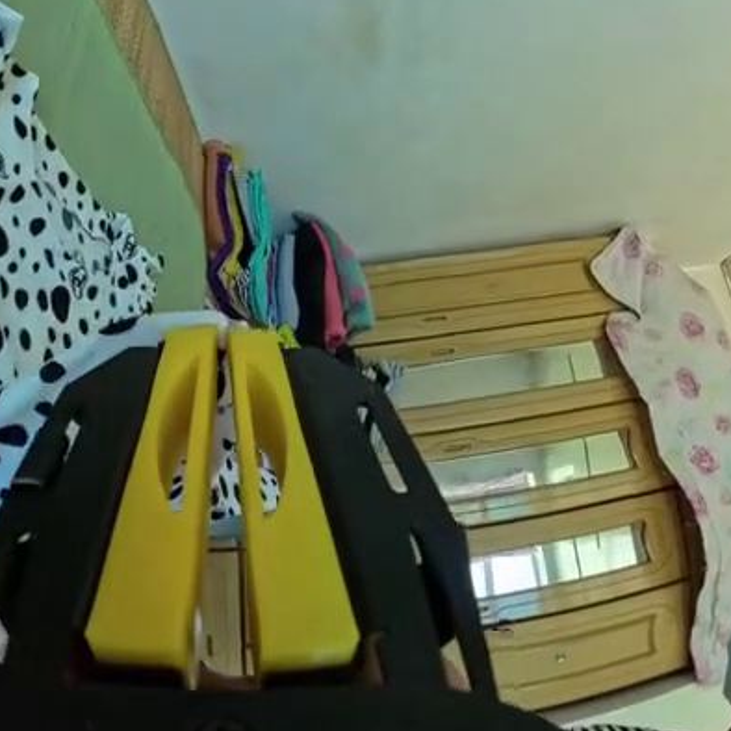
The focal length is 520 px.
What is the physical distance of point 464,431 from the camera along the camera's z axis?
3089 millimetres

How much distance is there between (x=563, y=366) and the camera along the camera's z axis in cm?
322.8

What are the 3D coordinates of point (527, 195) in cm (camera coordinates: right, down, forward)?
(96.6, -94.7, 291.4)

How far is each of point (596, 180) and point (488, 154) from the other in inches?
31.85

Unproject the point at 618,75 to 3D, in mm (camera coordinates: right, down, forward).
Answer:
(1196, -1232, 2031)

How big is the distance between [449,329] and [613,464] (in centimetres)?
130.2

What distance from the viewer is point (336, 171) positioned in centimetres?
244.0

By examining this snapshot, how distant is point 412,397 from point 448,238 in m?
1.023

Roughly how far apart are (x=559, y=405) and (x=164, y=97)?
2.702 m

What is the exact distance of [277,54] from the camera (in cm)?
168.8

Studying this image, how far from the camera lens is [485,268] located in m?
3.353

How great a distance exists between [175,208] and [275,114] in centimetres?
77.8

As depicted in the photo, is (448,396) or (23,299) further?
(448,396)

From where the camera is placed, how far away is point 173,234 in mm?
1443

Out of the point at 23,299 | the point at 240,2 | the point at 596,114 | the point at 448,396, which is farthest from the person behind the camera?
the point at 448,396

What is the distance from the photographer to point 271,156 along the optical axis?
7.366ft

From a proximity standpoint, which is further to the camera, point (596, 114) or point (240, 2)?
point (596, 114)

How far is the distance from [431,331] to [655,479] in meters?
1.690

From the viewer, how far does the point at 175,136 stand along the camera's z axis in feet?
5.097

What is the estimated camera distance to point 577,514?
297.0 centimetres

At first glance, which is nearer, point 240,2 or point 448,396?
point 240,2

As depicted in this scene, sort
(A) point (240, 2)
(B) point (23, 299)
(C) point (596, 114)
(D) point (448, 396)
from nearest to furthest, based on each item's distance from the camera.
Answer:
(B) point (23, 299), (A) point (240, 2), (C) point (596, 114), (D) point (448, 396)

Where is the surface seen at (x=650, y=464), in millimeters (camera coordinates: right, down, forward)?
(1795, 601, 3062)
